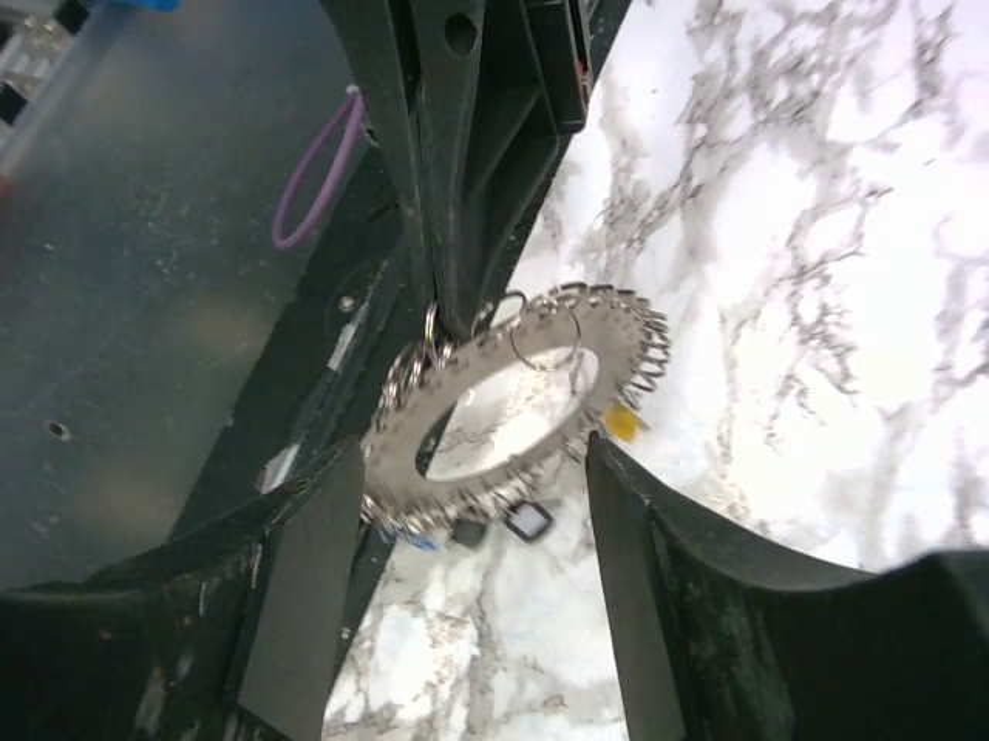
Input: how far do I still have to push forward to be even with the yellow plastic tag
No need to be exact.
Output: 0.13 m.
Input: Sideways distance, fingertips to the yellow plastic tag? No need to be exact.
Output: Right 0.08 m.
